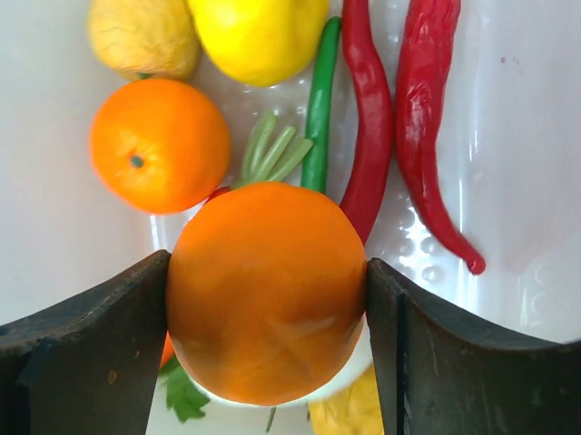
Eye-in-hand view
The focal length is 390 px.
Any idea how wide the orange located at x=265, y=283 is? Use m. around 0.063m
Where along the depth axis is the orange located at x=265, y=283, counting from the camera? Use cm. around 11.2cm
